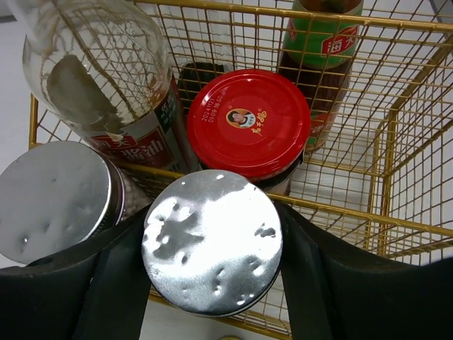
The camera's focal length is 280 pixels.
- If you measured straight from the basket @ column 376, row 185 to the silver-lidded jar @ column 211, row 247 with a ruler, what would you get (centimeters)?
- About 24.7 centimeters.
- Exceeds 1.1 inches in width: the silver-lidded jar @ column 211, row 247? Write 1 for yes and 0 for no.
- 1
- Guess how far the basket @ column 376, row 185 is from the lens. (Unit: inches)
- About 11.4 inches.
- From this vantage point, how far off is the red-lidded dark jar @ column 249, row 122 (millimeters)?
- About 148 millimeters.
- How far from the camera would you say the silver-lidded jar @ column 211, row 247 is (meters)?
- About 0.103 meters.
